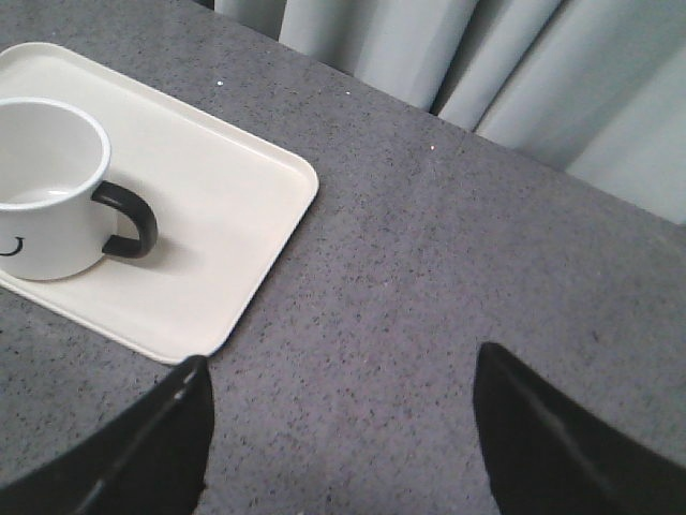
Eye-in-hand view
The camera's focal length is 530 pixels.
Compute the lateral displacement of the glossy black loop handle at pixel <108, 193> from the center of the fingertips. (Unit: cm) 14.5 cm left, roughly.
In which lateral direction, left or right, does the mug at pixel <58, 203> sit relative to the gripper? Left.
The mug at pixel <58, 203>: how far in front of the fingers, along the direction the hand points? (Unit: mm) About 191 mm, forward only.
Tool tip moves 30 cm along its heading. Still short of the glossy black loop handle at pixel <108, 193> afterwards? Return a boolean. False
